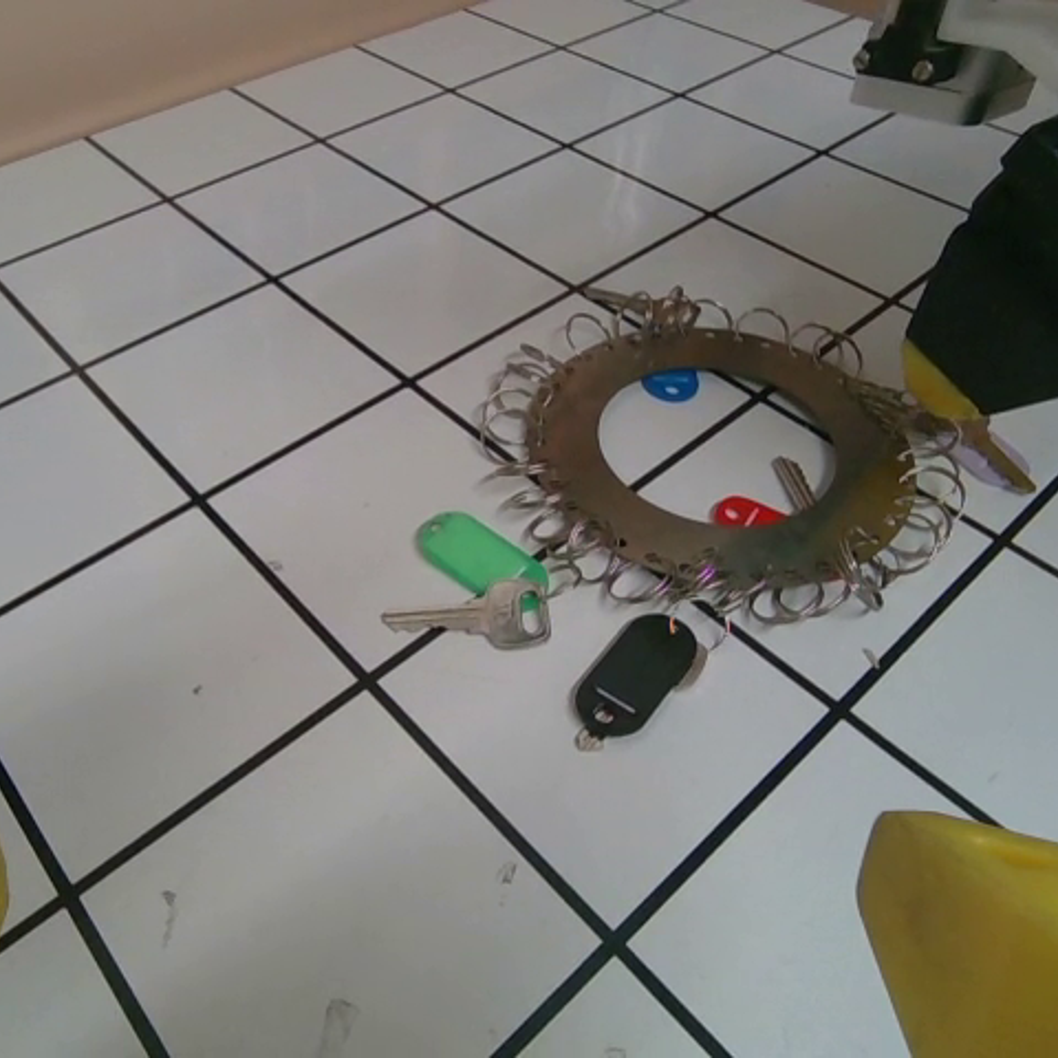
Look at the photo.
Across, is the black tag bigger than 10 mm?
=> yes
Estimate the distance from the camera to the green-tagged key. (Unit: mm) No need to be exact. Digits only.
=> 296
What is the Euclidean distance between the green-tagged key at pixel x=459, y=545 and the black tag at pixel x=646, y=662? (Unit: mm) No need to be exact. Digits only.
=> 73
i need the depth for the black tag
(Unit: mm) No need to be exact. Digits only.
=> 263
